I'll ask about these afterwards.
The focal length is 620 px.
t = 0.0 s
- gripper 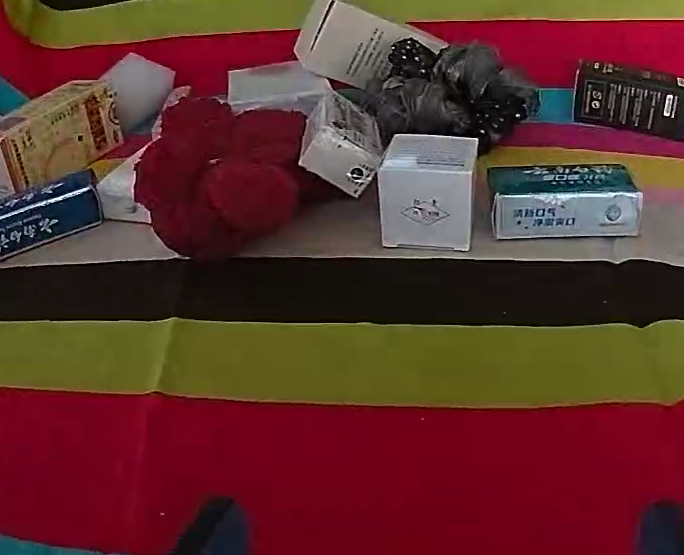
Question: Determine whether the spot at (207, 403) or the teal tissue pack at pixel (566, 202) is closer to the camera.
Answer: The spot at (207, 403)

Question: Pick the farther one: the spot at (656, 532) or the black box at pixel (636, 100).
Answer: The black box at pixel (636, 100)

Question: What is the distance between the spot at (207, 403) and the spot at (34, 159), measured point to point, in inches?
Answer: About 9.9 inches

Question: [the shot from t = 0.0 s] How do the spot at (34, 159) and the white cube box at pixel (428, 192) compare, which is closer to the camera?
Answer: The white cube box at pixel (428, 192)

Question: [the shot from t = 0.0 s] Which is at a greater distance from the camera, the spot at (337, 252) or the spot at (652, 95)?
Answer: The spot at (652, 95)

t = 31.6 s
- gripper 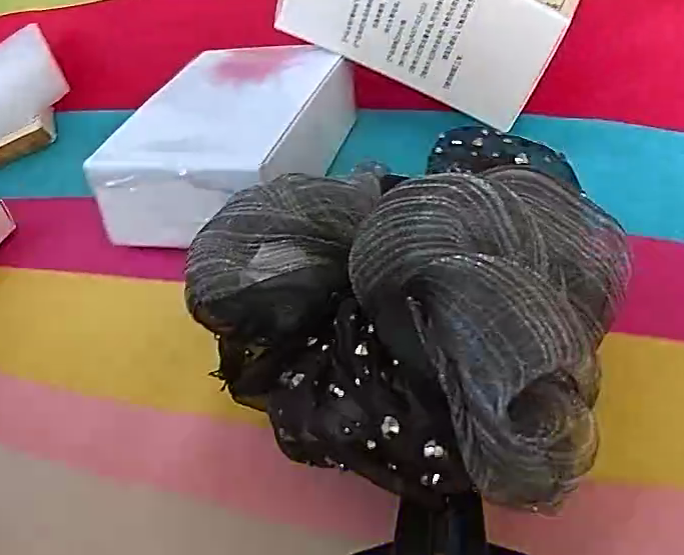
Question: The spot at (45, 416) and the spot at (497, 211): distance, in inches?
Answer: About 5.4 inches

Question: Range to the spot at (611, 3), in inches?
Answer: About 8.6 inches

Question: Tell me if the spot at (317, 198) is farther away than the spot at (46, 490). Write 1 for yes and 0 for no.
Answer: 0

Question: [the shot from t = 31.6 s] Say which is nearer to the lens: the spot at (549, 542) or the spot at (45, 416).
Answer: The spot at (549, 542)

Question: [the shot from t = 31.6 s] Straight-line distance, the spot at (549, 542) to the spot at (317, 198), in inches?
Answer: About 3.4 inches

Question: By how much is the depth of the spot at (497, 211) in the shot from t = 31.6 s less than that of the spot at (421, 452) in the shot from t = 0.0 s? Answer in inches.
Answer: 3.4 inches

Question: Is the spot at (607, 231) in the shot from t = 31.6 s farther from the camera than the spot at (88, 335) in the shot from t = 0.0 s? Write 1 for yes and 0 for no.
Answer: 0

